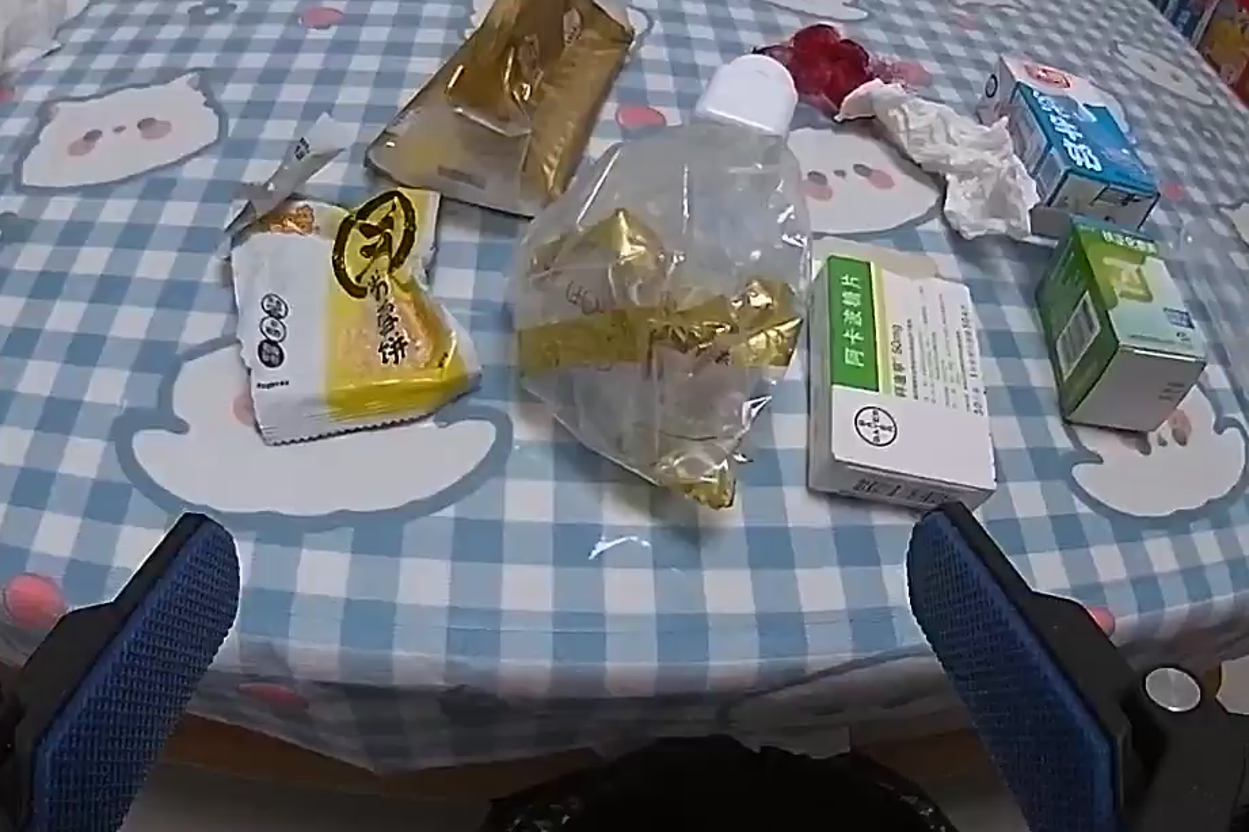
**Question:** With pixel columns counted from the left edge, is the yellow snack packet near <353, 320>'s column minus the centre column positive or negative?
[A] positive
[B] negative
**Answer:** [B] negative

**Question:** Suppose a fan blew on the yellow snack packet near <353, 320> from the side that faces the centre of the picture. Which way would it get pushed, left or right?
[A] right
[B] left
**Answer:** [B] left

